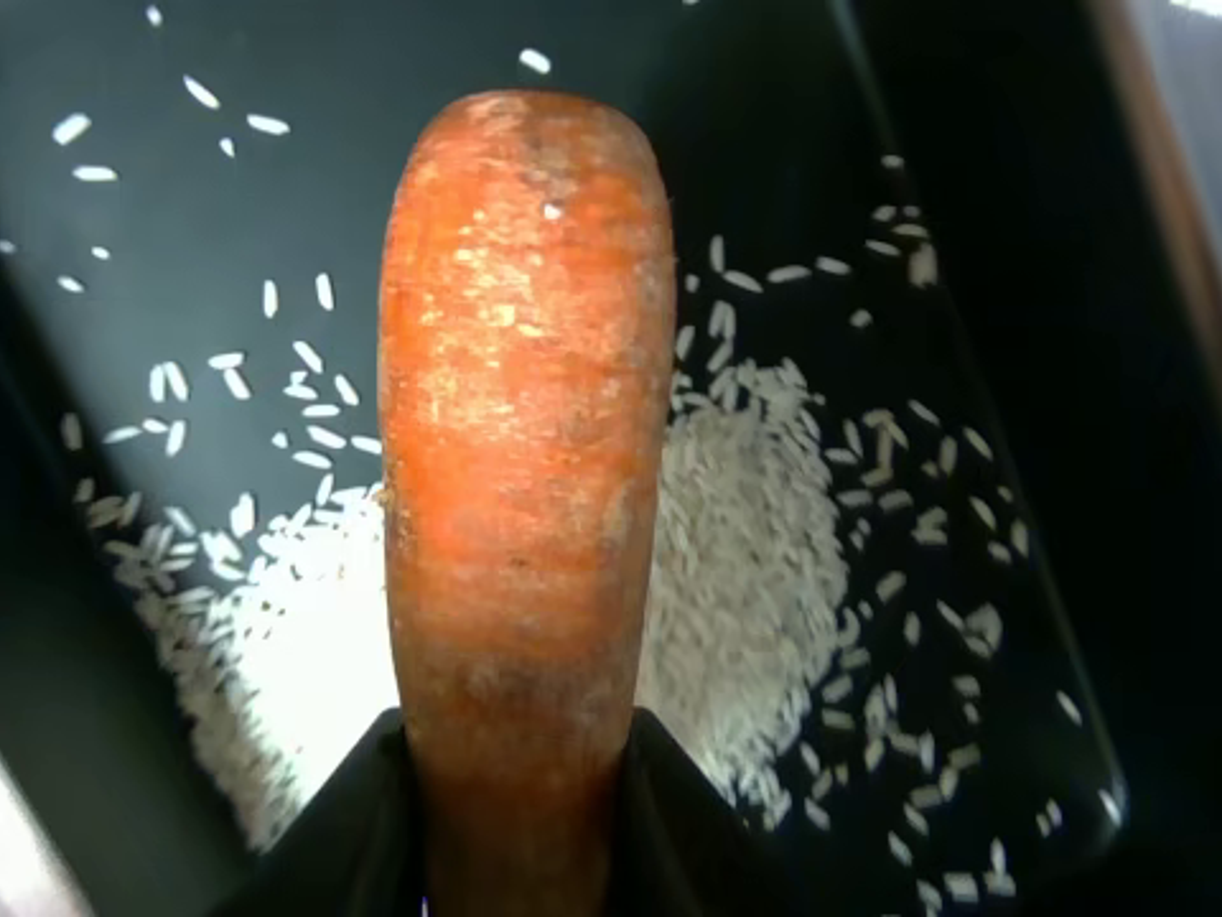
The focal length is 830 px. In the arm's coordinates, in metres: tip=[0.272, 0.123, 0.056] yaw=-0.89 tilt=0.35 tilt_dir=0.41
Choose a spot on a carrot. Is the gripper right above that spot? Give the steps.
Carrot: at (530, 245)
Spot straight below the gripper: (496, 753)
Offset right in the picture ≈ 0.000 m
Offset up in the picture ≈ 0.054 m
Picture right, in the arm's axes = (cos(yaw), sin(yaw)) = (cos(-0.89), sin(-0.89)) = (0.629, -0.777)
Picture up, in the arm's axes = (-sin(yaw), cos(yaw)) = (0.777, 0.629)
Move = offset right × picture right + offset up × picture up = 0.000 × (0.629, -0.777) + 0.054 × (0.777, 0.629) = (0.042, 0.034) m
Goal = tip + move = (0.272, 0.123) + (0.042, 0.034) = (0.314, 0.157) m
Length of the move = √(0.042² + 0.034²) = 0.054 m
Lined up (within 0.02 m)? 0.054 ≥ 0.02, so no
